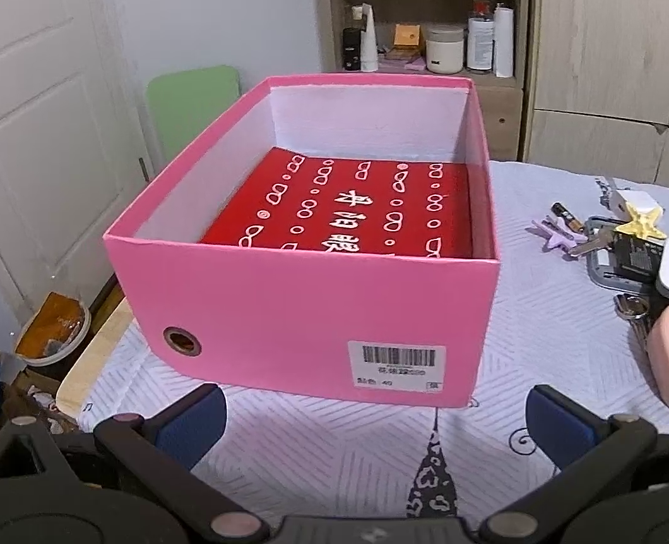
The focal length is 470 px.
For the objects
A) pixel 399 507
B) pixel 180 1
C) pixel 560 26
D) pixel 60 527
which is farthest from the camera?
pixel 180 1

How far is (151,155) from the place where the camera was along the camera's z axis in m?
1.72

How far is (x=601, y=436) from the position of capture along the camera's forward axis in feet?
0.29

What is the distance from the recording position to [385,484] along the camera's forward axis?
0.23m

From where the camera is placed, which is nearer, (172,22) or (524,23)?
(524,23)

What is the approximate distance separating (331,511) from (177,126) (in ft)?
5.43

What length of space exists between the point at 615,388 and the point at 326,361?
0.19 metres

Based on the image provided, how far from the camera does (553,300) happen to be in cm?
32.9

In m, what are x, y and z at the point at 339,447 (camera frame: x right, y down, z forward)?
(0.002, 0.098, 0.252)

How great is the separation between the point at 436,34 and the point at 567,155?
0.45 metres

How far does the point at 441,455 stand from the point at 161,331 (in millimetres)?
180

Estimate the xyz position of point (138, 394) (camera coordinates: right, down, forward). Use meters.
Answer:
(-0.132, 0.081, 0.289)

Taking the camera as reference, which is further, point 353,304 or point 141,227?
point 141,227

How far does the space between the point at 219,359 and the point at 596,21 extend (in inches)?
41.74

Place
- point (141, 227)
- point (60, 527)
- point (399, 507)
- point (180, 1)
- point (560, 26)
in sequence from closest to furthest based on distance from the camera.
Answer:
point (60, 527) → point (399, 507) → point (141, 227) → point (560, 26) → point (180, 1)

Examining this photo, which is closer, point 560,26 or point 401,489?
point 401,489

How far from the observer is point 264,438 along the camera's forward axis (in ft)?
0.85

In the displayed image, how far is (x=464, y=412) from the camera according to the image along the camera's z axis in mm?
263

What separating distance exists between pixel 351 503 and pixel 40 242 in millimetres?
1338

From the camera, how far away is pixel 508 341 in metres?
0.30

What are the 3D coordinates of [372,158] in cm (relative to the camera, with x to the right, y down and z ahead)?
(3.7, -11.1, 45.3)

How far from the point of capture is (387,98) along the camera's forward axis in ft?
1.34

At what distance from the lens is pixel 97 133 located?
4.655 feet
